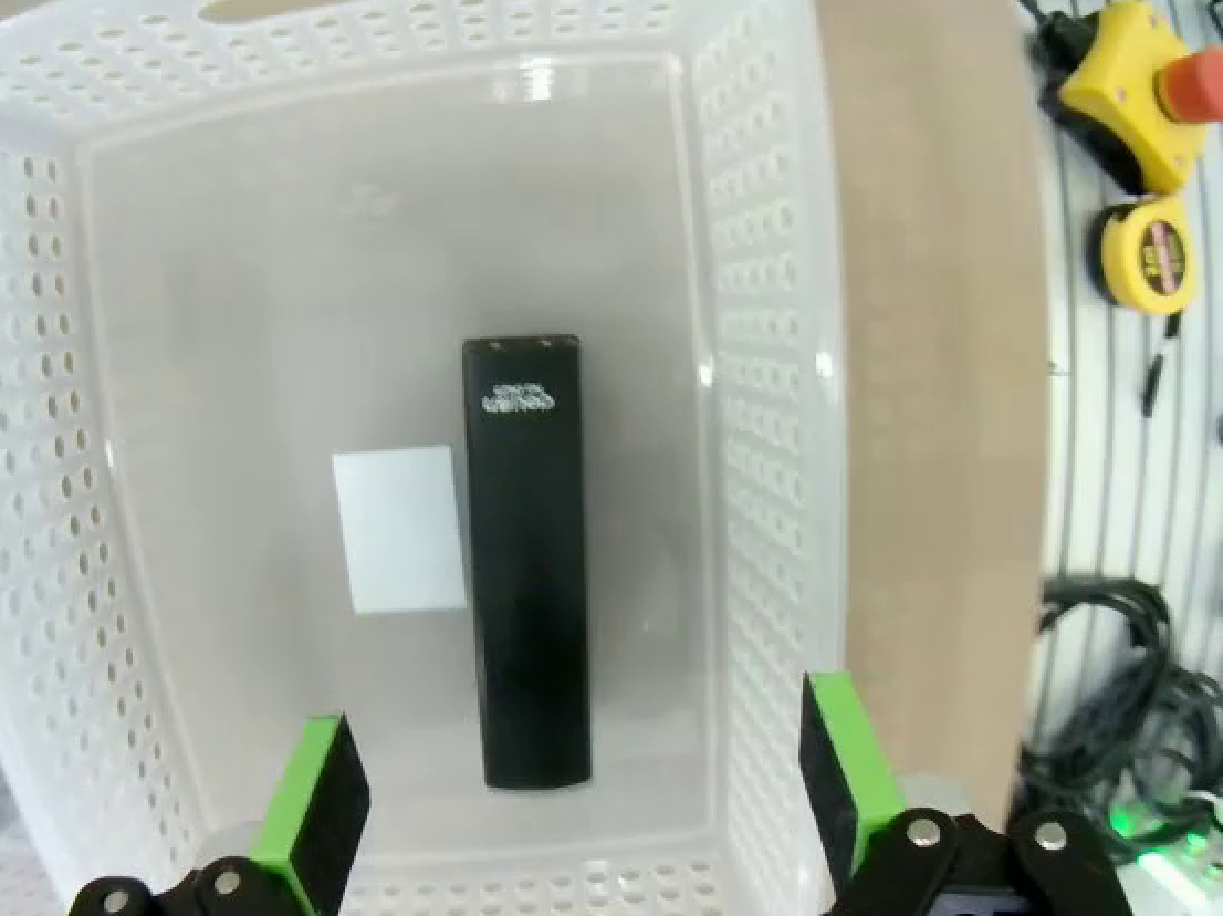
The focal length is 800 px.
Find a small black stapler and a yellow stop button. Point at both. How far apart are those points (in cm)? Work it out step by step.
Small black stapler: pixel (527, 563), depth ≈ 19.2 cm
Yellow stop button: pixel (1135, 89), depth ≈ 27.0 cm
Offset across the image ≈ 36.5 cm
Depth offset = 27.0 − 19.2 = 7.8 cm
Straight-line distance = √(offset across the image² + depth offset²) = √(36.5² + 7.8²) = 37.3 cm
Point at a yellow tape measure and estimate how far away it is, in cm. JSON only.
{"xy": [1162, 255], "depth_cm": 30.2}
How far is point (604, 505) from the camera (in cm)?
23.5
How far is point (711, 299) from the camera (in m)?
0.216
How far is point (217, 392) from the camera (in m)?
0.227
